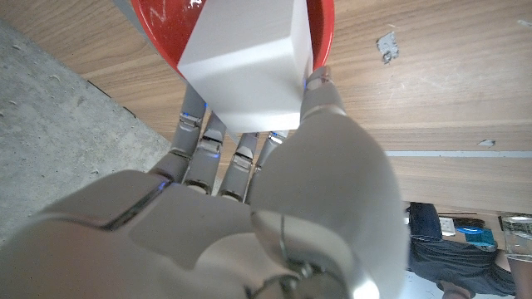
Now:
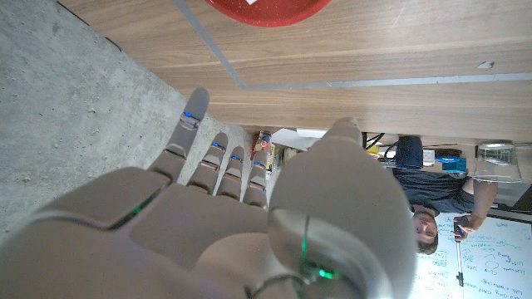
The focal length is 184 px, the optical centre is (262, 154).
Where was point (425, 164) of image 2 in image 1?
[444, 233]
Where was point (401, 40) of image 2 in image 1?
[396, 118]
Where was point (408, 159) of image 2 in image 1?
[424, 227]
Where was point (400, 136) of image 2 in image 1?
[411, 203]
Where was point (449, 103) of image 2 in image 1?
[457, 175]
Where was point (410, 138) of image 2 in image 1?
[422, 204]
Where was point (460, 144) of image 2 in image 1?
[479, 213]
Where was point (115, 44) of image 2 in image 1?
[131, 112]
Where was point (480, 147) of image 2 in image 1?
[504, 219]
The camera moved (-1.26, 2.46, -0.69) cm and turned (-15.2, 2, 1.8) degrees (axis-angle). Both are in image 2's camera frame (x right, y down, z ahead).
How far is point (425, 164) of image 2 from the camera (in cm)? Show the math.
Match in image 1: (444, 233)
Lens distortion: small
Without the rotation = (444, 233) rotated by (15.2, -2, -1.8) degrees = (422, 173)
Shift in y = 173 - 164 = 9 px, too small to triangulate
Depth by eye ≈ 78.2 cm
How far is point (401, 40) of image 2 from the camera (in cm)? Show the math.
Match in image 1: (396, 118)
Lens distortion: small, but non-square pixels can throw off triangulation
Depth by eye ≈ 25.7 cm
